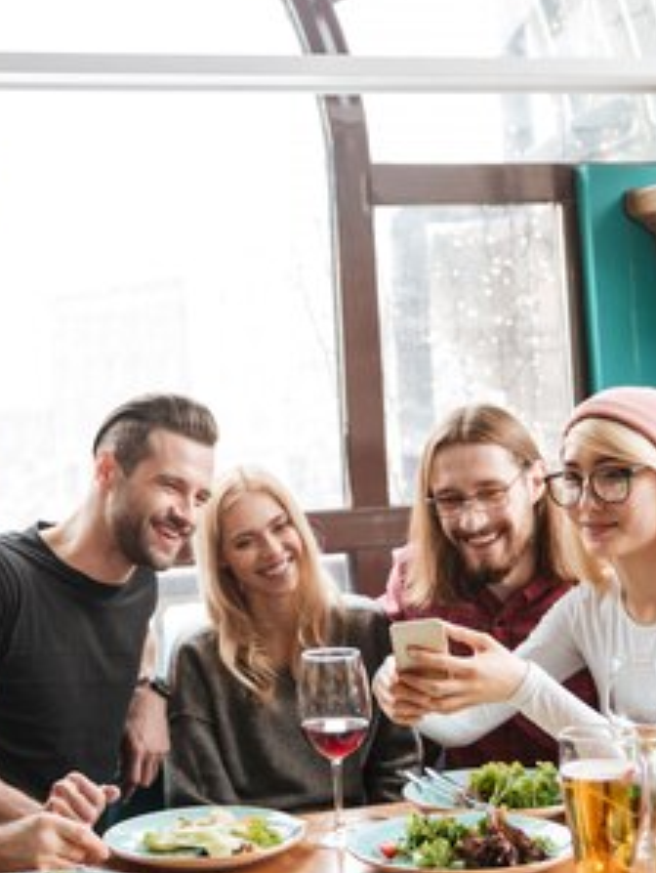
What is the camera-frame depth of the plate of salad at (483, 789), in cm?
211.5
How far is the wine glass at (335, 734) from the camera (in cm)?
190.5
